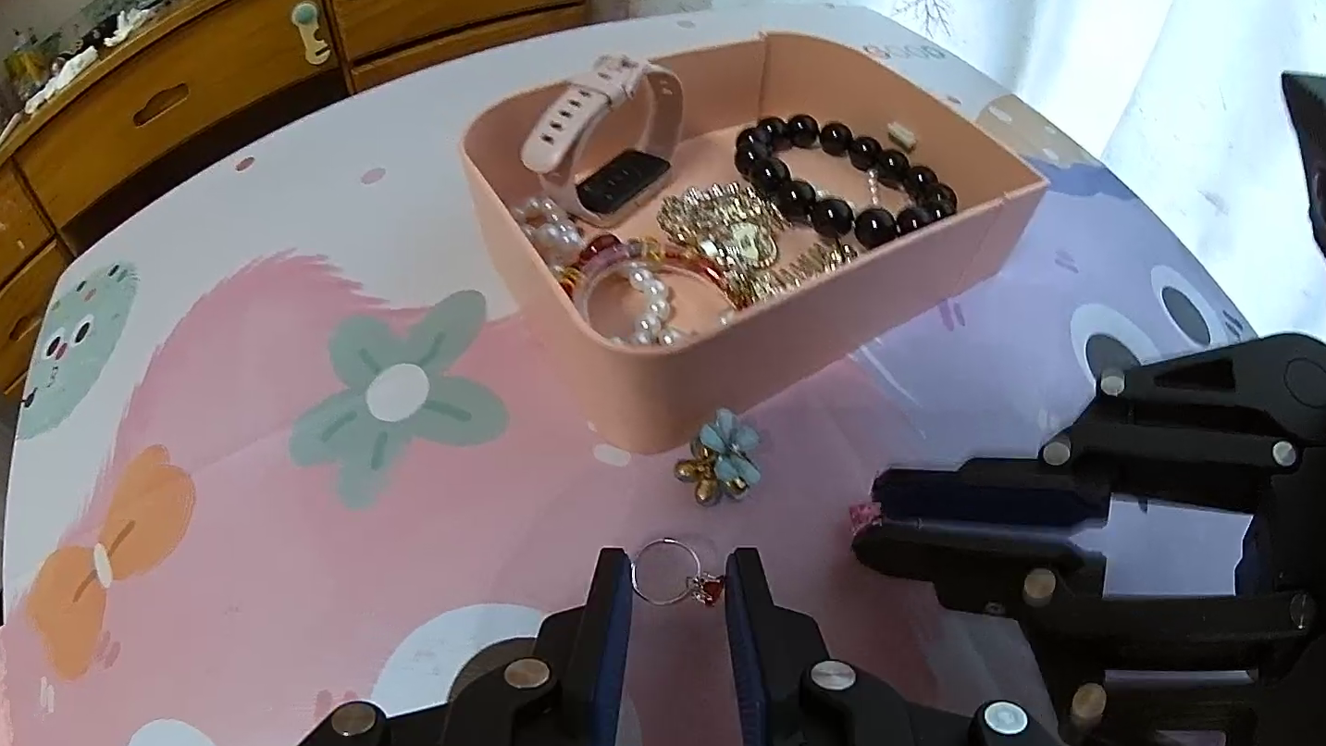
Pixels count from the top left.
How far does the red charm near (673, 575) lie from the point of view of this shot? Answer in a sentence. The z-distance from the camera to the red charm near (673, 575) is 14.1 centimeters.
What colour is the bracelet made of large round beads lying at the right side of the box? Black
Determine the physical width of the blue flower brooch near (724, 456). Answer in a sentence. The width of the blue flower brooch near (724, 456) is 2.2 centimeters.
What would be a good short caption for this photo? Robot gripper sorting jewellery
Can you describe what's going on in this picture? Black robot grippers are positioned around a ring with a red stone on a cartoon-patterned table, next to an open box holding bracelets and other jewellery.
